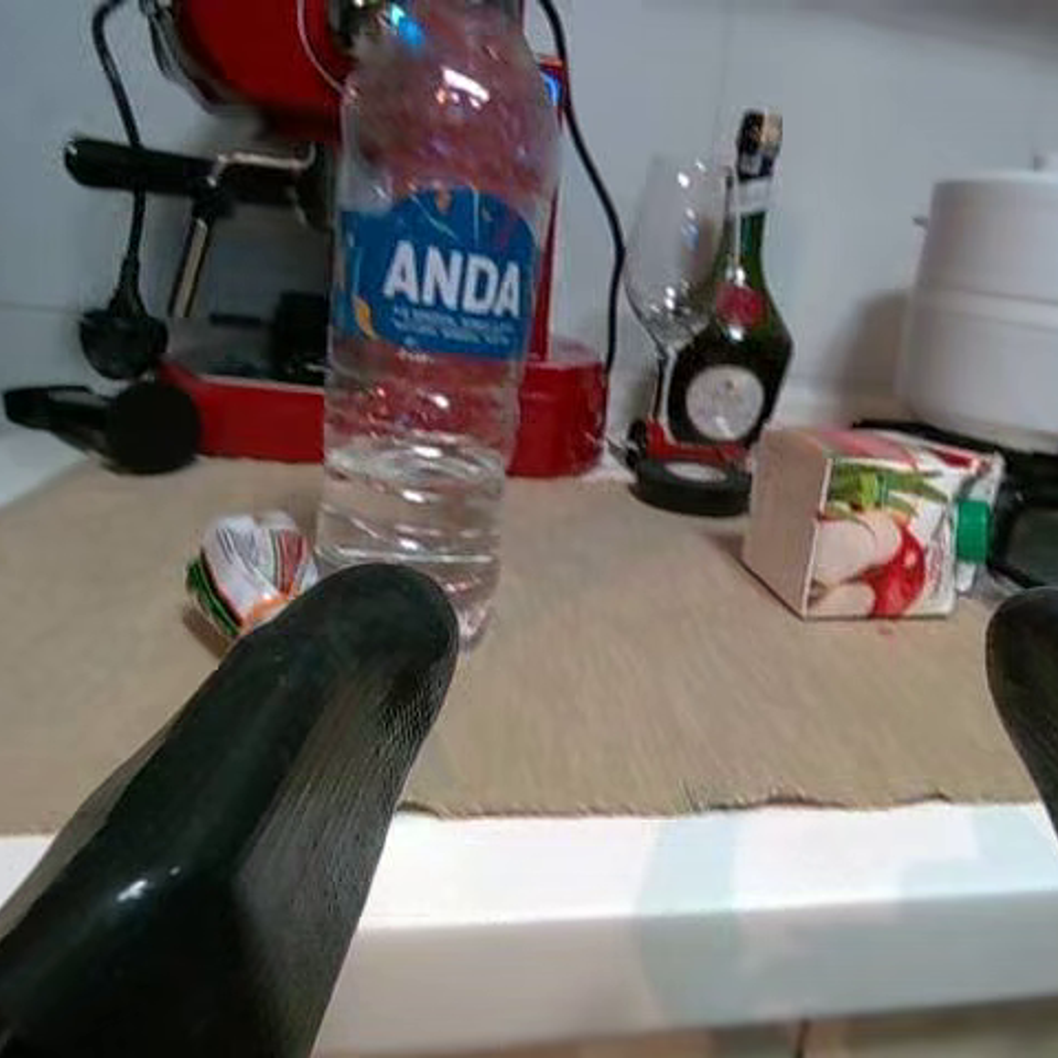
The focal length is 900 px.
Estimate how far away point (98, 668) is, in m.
0.257
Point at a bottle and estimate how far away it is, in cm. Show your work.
Location: (448, 177)
Opposite edges: (332, 312), (530, 324)
Size in the image = sqrt((530 - 332)^2 + (324 - 312)^2) = 198 px
Real size ≈ 5.7 cm
Distance = focal length * real size / size in the image = 900 * 5.7 / 198 = 25.9 cm
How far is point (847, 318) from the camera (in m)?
0.775
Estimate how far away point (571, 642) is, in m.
0.316
